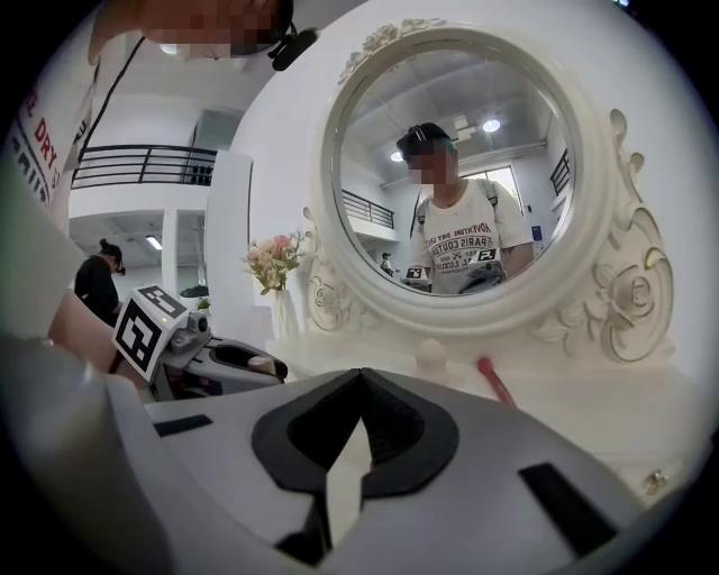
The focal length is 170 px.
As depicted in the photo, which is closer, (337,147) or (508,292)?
(508,292)

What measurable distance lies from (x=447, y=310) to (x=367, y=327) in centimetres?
15.7

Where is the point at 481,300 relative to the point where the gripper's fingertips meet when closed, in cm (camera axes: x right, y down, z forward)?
(15.7, -3.5, 8.0)

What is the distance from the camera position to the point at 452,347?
21.4cm

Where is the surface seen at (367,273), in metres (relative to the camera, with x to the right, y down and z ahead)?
(0.012, -0.022, 0.303)

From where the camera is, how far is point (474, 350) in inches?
7.74

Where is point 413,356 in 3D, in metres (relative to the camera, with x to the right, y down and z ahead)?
(0.085, 0.114, 0.257)

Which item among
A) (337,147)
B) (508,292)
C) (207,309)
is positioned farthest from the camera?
(207,309)

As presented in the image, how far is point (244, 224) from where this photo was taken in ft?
3.018

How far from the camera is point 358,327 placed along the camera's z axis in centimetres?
33.6

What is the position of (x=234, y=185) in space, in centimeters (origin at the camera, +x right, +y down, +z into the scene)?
(-82.0, -64.7, 85.1)

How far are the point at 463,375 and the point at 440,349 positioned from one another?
2.65 inches

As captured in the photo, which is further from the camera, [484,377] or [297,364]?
[297,364]

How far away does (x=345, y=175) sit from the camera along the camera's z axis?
13.72 inches

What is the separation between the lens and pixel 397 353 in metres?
0.279

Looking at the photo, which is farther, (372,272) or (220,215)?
(220,215)

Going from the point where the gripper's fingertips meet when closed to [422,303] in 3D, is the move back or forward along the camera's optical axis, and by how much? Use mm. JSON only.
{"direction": "forward", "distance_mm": 128}

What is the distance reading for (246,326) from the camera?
923 mm

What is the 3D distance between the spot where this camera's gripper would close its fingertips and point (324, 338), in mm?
307

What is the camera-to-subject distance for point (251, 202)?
903 mm

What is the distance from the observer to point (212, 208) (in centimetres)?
76.7

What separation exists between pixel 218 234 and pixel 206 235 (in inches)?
2.88

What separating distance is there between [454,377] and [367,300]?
179mm

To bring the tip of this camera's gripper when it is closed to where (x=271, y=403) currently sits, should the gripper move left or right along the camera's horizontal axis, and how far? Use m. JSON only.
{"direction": "left", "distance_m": 0.028}

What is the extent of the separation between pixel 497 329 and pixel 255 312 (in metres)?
1.120

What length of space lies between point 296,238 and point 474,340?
0.459 m

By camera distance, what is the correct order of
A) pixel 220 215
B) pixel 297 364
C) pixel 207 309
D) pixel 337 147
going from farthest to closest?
pixel 207 309 > pixel 220 215 > pixel 337 147 > pixel 297 364
